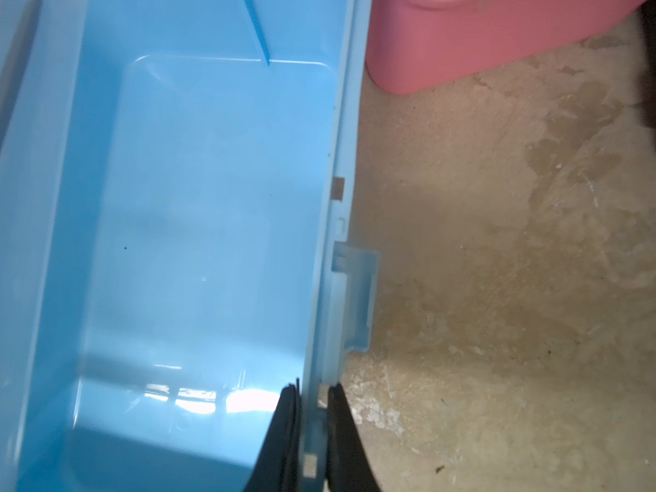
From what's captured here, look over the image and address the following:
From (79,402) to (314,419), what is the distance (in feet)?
0.526

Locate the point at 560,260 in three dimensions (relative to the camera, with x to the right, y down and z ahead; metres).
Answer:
(0.124, 0.007, 0.162)

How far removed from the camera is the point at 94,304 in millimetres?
150

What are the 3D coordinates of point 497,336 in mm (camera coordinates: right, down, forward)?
(90, 46, 159)

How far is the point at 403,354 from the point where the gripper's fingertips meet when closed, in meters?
0.080

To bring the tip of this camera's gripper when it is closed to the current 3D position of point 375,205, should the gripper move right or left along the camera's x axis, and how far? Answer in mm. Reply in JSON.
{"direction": "right", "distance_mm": 35}

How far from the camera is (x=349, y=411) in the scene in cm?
8.1

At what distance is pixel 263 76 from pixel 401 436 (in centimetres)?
20.8

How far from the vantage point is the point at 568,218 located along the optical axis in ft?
0.535

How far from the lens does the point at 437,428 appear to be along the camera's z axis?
15.5 centimetres

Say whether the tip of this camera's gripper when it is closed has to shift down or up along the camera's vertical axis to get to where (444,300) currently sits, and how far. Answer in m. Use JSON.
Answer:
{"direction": "up", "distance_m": 0.022}

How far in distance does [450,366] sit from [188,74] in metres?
0.220

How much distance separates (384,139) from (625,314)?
15.3 centimetres

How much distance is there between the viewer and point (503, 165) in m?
0.165

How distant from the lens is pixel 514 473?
0.155 meters

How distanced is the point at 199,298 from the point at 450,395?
0.148m

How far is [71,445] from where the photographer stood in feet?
0.476

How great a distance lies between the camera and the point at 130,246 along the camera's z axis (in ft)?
0.502

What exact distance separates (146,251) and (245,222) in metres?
0.061

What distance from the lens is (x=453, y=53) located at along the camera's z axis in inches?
5.32

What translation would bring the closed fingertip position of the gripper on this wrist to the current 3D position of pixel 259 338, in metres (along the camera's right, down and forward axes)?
(-0.031, -0.002, 0.058)

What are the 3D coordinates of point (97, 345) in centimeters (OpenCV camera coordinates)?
(-13.5, 5.4, 14.9)
